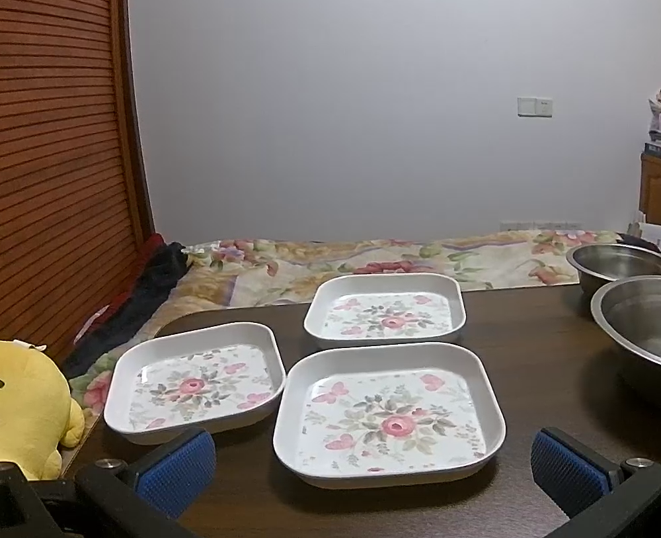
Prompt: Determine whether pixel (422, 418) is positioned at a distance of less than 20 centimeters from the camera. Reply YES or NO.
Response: NO

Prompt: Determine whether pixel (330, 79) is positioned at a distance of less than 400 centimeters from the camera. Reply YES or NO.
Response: YES

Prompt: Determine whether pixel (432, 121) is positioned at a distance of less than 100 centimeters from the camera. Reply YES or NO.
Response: NO

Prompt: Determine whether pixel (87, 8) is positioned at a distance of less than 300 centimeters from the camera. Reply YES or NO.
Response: YES

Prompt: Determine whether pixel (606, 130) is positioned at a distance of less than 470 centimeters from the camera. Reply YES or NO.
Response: YES

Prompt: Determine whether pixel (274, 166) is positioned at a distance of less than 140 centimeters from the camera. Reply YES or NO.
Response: NO

